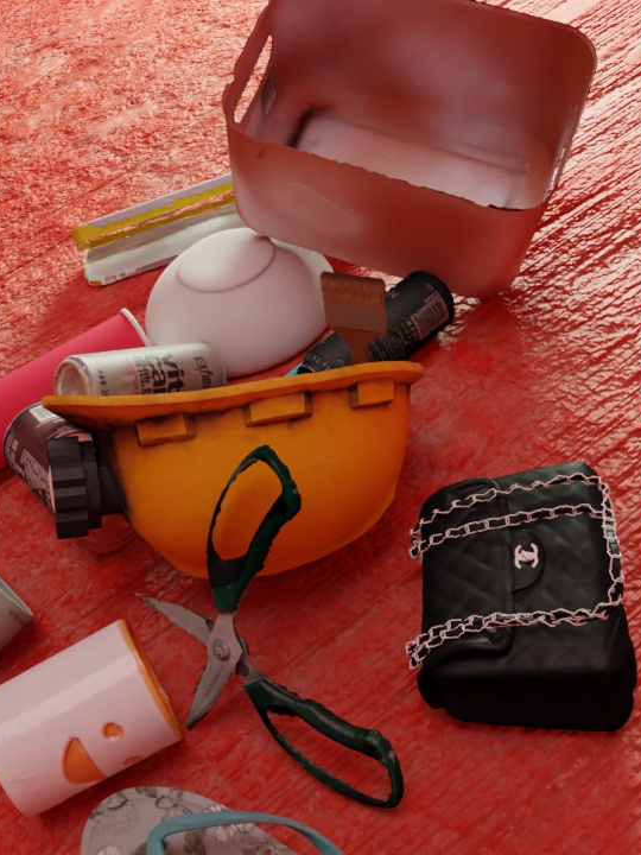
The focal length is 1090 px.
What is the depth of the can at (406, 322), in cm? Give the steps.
Endpoints: (292, 373), (428, 273)
Real size ≈ 13.4 cm
Size in the image = √((428 - 292)² + (373 - 273)²) = 169 px
Depth = focal length · real size / size in the image = 1090 · 13.4 / 169 = 86.4 cm
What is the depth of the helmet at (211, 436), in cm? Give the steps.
Endpoints: (44, 407), (420, 366)
Real size ≈ 25.2 cm
Size in the image = √((420 - 44)² + (407 - 366)²) = 378 px
Depth = focal length · real size / size in the image = 1090 · 25.2 / 378 = 72.7 cm
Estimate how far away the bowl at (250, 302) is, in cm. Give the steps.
Endpoints: (145, 307), (323, 307)
Real size ≈ 15.7 cm
Size in the image = 323 - 145 = 178 px
Depth = focal length · real size / size in the image = 1090 · 15.7 / 178 = 96.1 cm
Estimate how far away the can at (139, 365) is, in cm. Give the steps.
Endpoints: (53, 379), (222, 363)
Real size ≈ 13.4 cm
Size in the image = √((222 - 53)² + (379 - 363)²) = 170 px
Depth = focal length · real size / size in the image = 1090 · 13.4 / 170 = 85.9 cm
